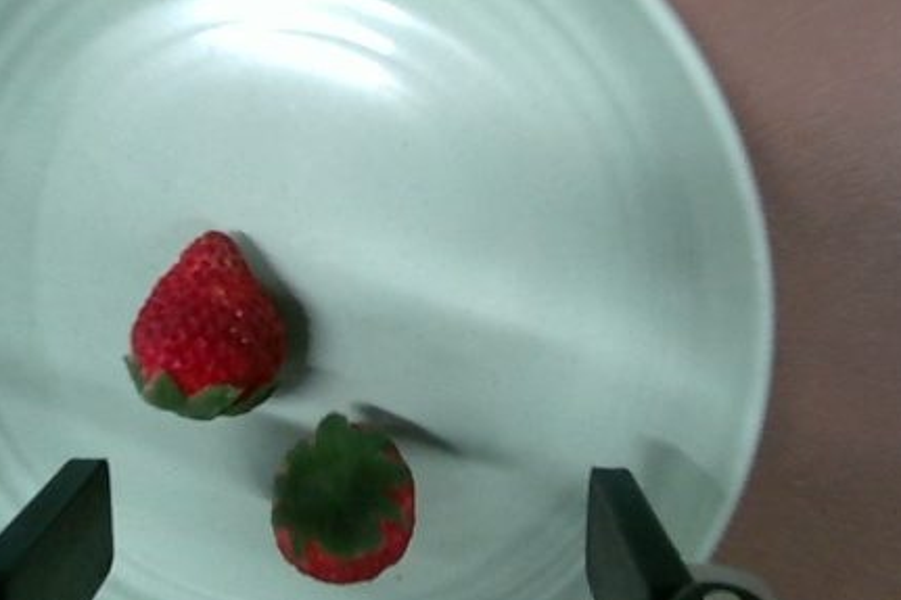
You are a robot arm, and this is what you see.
With the wrist camera held in place, toward which side should the small red strawberry located at [208, 337] be moved to centre it horizontally in the image?
right
The small red strawberry located at [208, 337] is the goal: which vertical direction on screen gets the plate located at [291, 19] there?
down
Is the small red strawberry located at [208, 337] under 2 cm wide?
No
